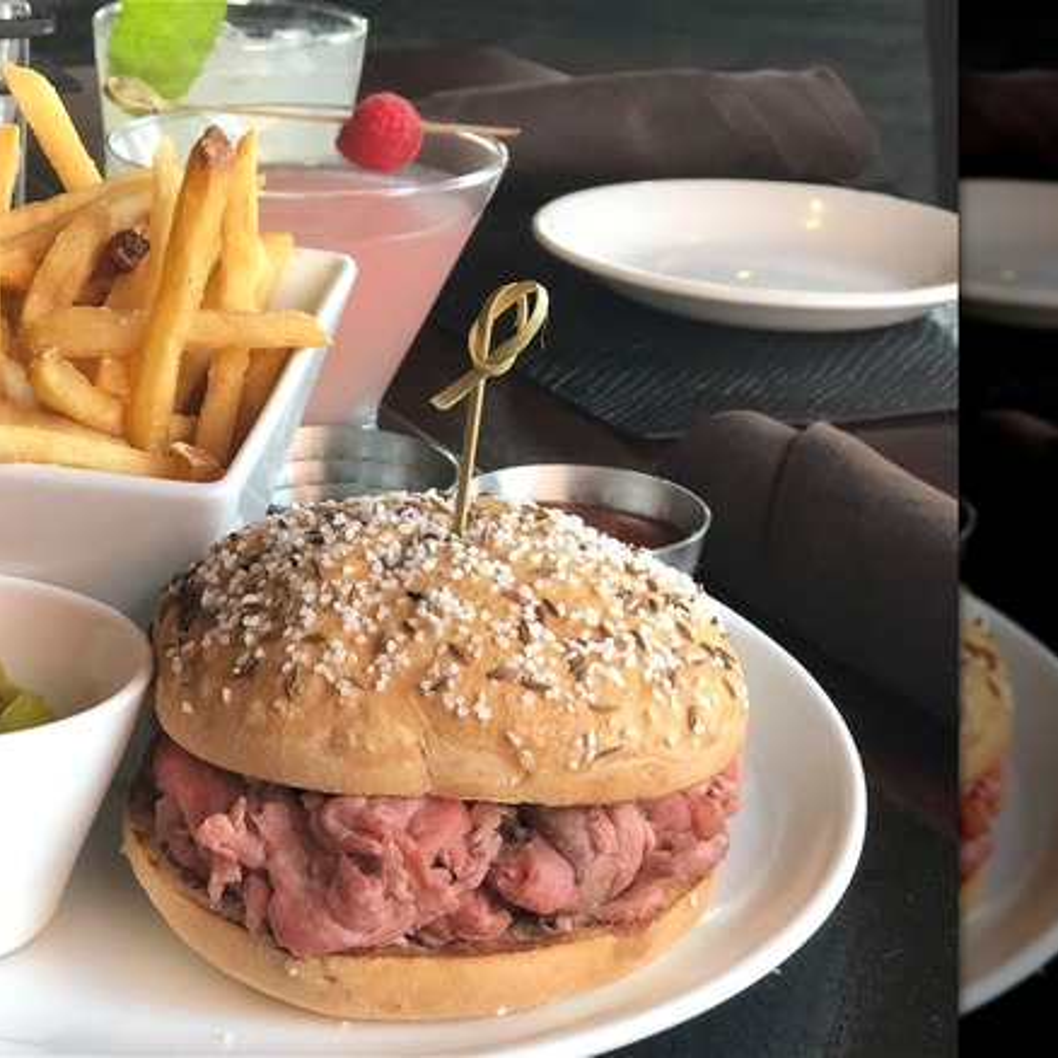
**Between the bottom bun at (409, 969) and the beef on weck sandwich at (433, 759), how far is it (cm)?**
Approx. 4.2 cm

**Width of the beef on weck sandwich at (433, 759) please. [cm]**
Approx. 12.1 cm

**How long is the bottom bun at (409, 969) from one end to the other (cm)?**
Approx. 10.5 cm

